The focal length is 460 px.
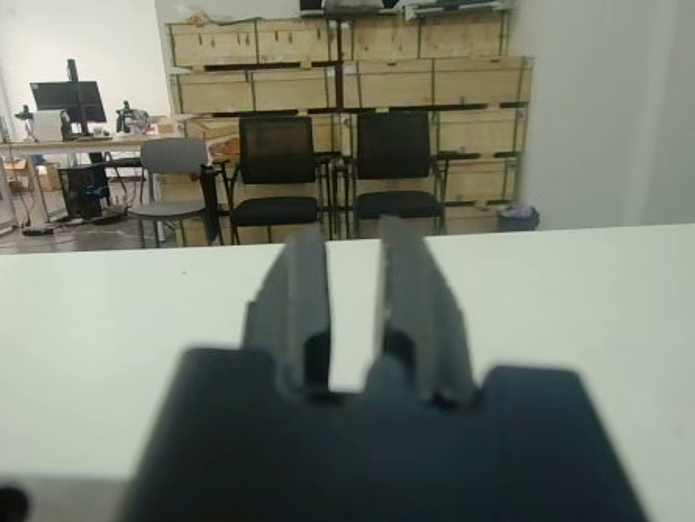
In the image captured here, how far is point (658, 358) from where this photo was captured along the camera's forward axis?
0.343 meters

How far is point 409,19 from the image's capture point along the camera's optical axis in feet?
8.849

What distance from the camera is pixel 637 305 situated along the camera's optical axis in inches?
17.00

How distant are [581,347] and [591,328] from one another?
3.9 cm

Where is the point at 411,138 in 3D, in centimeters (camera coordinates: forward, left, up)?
(244.7, -33.8, 64.7)

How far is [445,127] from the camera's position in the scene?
270.5 cm

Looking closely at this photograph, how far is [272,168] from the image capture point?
2430 millimetres

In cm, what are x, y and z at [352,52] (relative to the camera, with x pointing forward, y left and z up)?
(271.3, -2.8, 121.3)

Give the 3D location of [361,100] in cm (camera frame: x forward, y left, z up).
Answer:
(269.8, -8.2, 92.9)

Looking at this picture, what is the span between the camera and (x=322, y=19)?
8.690 feet

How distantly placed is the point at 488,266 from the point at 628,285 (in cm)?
14.5

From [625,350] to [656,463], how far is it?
12.6 centimetres

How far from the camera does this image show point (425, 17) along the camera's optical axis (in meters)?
2.702

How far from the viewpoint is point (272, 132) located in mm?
2393

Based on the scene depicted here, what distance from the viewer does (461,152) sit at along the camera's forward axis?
8.989 feet
